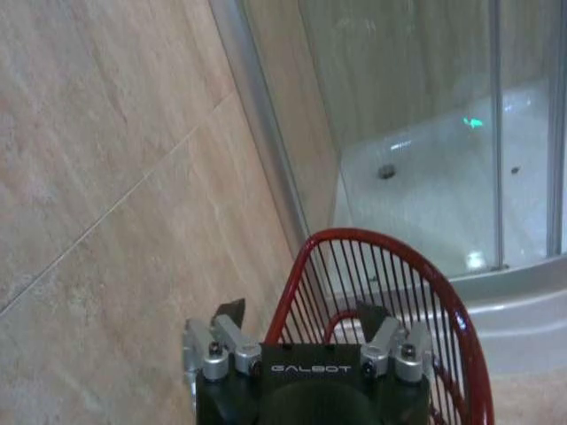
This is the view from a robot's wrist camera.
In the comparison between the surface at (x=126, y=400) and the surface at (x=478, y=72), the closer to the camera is the surface at (x=126, y=400).
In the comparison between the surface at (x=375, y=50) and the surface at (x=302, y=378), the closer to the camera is the surface at (x=302, y=378).
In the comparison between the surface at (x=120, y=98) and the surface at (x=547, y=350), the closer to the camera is the surface at (x=120, y=98).
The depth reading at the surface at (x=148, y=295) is 26.4 cm.
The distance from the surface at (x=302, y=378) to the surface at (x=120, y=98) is 24.7 cm.
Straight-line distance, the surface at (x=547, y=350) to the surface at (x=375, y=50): 53.0 cm.
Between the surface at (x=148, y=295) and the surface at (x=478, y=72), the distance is 49.6 cm.
